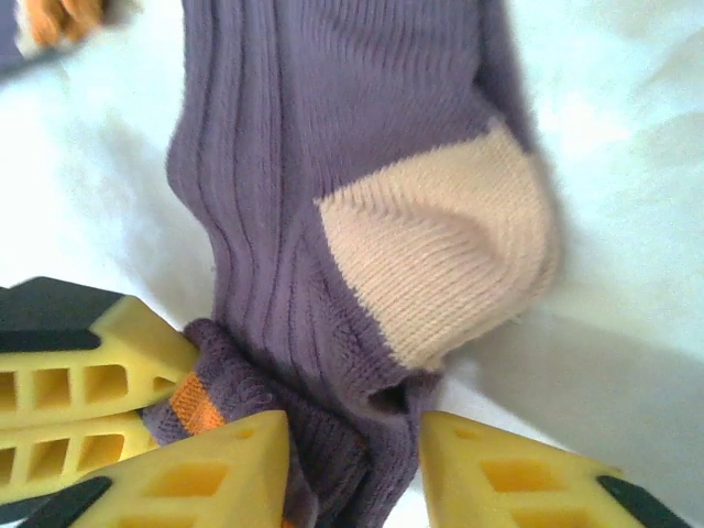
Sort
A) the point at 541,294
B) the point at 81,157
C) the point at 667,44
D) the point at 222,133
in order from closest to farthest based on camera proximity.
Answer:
the point at 667,44, the point at 541,294, the point at 222,133, the point at 81,157

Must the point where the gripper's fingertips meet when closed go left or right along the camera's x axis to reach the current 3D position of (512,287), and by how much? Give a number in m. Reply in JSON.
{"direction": "right", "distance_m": 0.029}

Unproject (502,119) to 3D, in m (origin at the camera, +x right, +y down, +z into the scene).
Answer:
(0.028, -0.028, 0.081)

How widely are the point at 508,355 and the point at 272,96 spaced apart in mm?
84

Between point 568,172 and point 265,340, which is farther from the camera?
point 265,340

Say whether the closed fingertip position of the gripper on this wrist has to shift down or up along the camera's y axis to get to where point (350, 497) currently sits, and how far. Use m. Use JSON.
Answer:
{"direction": "down", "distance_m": 0.024}

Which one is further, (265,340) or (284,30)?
(265,340)

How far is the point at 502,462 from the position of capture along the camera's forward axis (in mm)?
71

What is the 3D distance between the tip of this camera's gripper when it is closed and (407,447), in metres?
0.018

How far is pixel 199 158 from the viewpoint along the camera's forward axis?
0.400 feet

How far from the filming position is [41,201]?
230mm

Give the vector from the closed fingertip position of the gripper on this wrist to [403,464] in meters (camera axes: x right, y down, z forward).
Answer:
(0.012, 0.013, 0.013)

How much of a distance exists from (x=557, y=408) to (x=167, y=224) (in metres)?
0.142

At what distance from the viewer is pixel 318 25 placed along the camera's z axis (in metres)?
0.093

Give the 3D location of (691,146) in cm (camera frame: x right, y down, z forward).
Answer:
(5.4, -1.9, 6.8)

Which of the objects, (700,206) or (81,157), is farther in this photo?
(81,157)

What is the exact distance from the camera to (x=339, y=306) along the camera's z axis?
9.5 cm

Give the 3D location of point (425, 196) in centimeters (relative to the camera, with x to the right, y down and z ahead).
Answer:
(1.5, -1.4, 8.6)

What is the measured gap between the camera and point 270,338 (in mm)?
122

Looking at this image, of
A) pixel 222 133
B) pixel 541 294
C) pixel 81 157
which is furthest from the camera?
pixel 81 157

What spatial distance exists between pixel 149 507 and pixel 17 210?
271 millimetres

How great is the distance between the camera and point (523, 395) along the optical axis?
96 millimetres

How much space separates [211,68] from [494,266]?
89mm

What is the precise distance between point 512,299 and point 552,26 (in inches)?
1.90

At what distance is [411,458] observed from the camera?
0.105 m

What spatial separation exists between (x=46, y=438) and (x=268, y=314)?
64mm

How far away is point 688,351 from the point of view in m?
0.075
